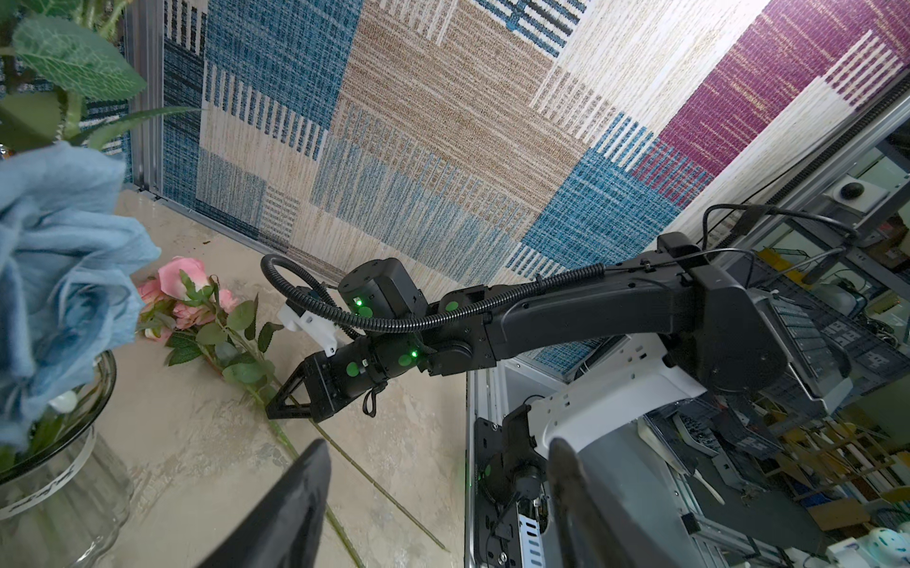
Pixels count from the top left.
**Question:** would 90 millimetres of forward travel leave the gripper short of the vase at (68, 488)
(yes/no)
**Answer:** No.

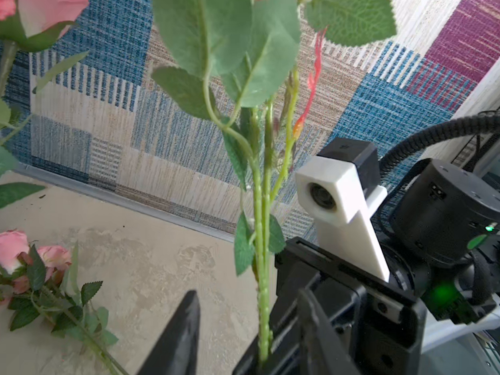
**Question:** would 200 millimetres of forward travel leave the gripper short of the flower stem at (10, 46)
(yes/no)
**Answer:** No.

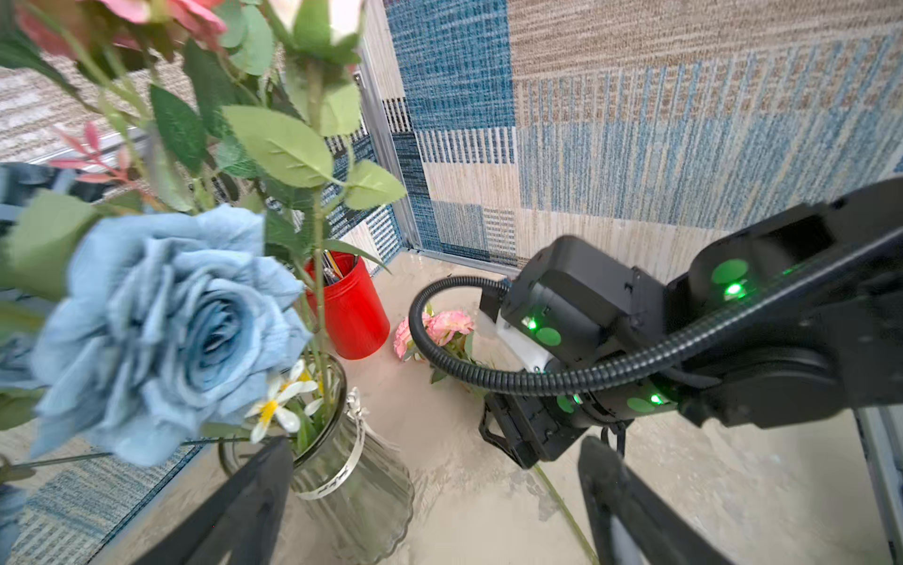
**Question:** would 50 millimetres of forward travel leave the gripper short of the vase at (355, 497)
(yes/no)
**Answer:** Yes.

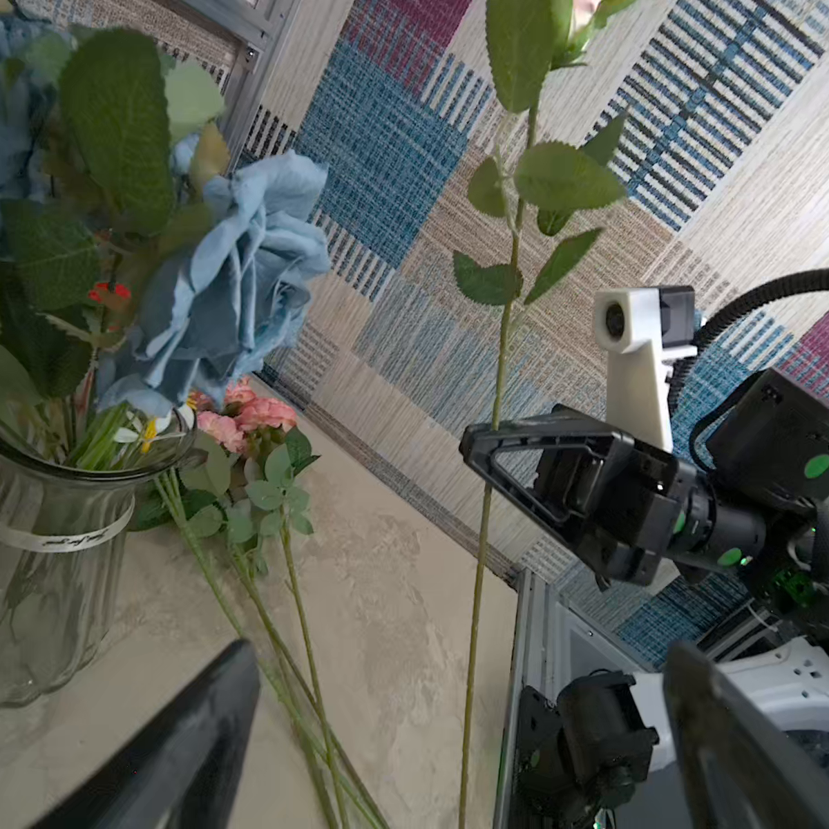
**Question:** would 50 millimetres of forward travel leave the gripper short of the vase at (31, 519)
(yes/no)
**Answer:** Yes.

